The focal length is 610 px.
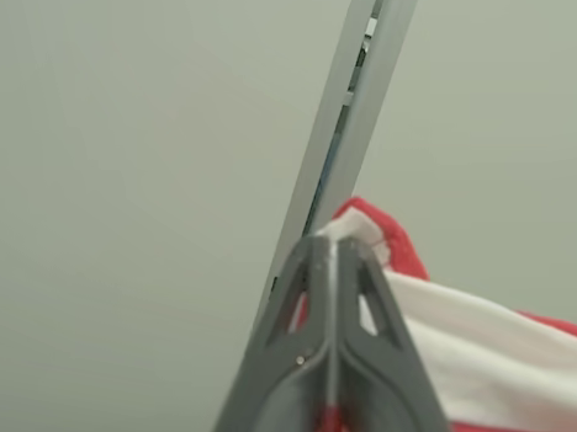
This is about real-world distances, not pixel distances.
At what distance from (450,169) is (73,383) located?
22.86 inches

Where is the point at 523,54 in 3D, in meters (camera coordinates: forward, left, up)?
(0.787, -0.314, 0.216)

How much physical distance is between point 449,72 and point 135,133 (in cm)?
40.0

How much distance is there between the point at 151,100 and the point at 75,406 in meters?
0.422

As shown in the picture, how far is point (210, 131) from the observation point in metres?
0.711

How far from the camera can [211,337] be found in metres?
0.820

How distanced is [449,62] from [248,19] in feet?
0.872

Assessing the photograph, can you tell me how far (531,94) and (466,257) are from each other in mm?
254

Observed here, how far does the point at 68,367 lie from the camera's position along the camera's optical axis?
2.535 ft

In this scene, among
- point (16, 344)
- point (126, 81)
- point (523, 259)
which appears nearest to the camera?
point (126, 81)

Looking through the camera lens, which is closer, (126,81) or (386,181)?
(126,81)

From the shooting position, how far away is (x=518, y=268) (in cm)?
92.9

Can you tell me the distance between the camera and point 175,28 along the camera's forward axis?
0.658m

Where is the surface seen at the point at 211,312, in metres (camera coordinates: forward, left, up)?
(0.804, 0.101, -0.128)

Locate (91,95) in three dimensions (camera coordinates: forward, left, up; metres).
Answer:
(0.659, 0.212, 0.132)

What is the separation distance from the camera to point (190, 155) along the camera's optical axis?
0.716 meters

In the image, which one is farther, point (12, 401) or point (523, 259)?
point (523, 259)

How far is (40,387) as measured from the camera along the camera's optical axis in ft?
2.533

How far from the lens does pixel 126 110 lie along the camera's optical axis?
67.5cm

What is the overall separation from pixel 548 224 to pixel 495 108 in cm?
22.7

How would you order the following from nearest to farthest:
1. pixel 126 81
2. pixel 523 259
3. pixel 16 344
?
pixel 126 81, pixel 16 344, pixel 523 259

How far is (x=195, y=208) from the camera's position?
2.440 feet
